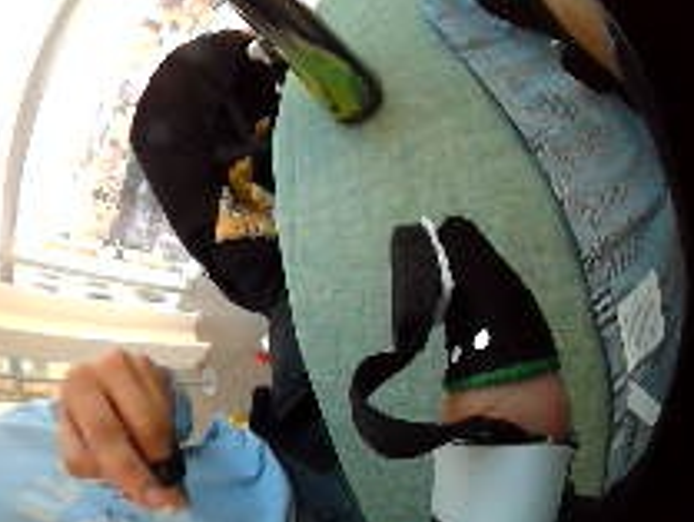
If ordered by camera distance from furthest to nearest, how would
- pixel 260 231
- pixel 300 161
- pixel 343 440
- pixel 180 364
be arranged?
1. pixel 180 364
2. pixel 260 231
3. pixel 300 161
4. pixel 343 440

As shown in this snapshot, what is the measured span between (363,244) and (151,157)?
1.678ft

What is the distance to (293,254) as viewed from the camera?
0.218m

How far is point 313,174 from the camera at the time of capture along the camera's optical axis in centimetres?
22.4

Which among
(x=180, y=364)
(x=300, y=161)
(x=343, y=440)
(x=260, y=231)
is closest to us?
(x=343, y=440)

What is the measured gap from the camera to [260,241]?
1.518 ft

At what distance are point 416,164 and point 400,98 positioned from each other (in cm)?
6.4

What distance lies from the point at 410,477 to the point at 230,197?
52.7cm

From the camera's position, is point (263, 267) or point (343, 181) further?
point (263, 267)

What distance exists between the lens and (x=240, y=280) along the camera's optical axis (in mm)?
484

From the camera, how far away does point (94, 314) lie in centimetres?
84.9

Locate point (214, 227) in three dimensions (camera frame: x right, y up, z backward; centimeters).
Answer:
(-27.0, 7.3, -48.4)

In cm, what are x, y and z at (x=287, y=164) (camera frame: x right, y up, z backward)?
(-5.5, 9.7, -24.6)

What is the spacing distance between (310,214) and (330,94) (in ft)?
0.336

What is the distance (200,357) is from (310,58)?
154.8 centimetres

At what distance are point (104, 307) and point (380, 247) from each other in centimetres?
144.7

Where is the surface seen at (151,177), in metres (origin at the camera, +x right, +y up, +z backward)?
(-0.401, 0.190, -0.426)

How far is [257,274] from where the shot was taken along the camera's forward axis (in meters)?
0.478

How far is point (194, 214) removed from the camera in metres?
0.466

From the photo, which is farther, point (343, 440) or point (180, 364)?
point (180, 364)

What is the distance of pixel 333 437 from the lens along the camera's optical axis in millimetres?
165

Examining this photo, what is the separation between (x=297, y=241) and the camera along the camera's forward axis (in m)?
0.220
